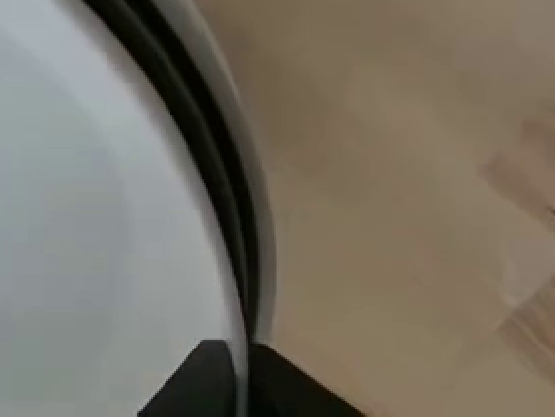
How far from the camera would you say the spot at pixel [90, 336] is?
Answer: 0.137 m.
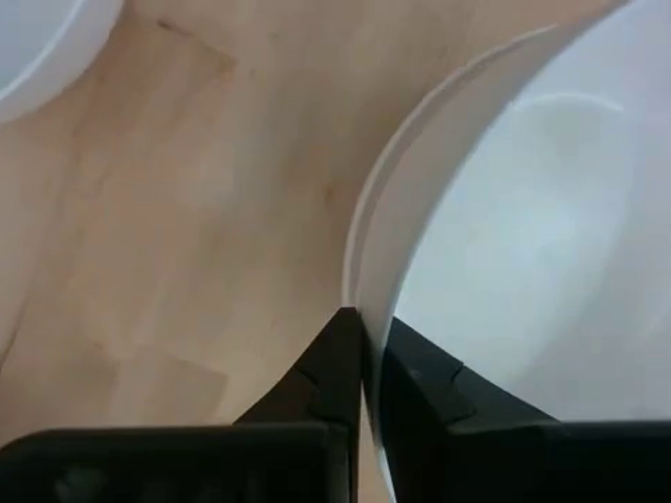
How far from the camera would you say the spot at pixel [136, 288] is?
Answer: 0.184 m.
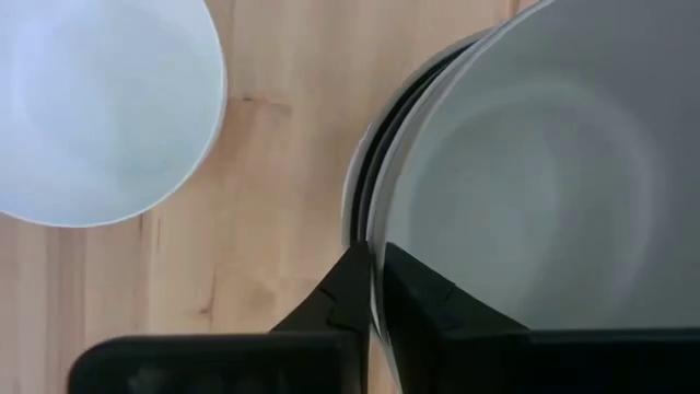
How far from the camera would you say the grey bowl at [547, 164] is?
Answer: 0.144 m.
